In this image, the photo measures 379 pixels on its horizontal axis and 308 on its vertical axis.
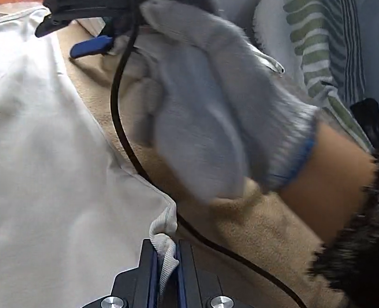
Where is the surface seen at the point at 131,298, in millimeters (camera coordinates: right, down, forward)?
(-18, 45, 80)

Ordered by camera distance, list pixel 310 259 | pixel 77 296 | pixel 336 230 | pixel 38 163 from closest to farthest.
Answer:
pixel 77 296 < pixel 336 230 < pixel 38 163 < pixel 310 259

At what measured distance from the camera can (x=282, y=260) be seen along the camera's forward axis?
222mm

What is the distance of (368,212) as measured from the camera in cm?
13.9

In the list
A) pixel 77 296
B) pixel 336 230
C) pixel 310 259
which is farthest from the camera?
pixel 310 259

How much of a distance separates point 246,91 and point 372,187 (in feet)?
0.310

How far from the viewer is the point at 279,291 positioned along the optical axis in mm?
197

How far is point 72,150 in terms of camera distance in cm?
19.6

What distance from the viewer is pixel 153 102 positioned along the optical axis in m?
0.171

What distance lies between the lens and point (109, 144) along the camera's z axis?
21.4 centimetres

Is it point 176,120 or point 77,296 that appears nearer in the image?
point 77,296

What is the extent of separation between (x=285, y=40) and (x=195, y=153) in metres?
0.703

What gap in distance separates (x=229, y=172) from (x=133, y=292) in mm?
94

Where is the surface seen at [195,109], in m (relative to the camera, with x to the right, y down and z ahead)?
(0.003, -0.025, 0.161)

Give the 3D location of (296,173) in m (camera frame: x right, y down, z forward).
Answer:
(0.066, 0.011, 0.167)

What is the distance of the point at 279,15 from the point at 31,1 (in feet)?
2.048

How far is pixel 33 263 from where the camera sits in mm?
131

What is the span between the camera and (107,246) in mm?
156

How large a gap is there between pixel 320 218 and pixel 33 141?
0.204 metres

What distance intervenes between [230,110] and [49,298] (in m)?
0.147

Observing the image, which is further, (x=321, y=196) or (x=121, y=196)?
(x=121, y=196)

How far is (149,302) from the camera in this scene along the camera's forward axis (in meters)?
0.078

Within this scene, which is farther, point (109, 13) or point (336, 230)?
point (109, 13)
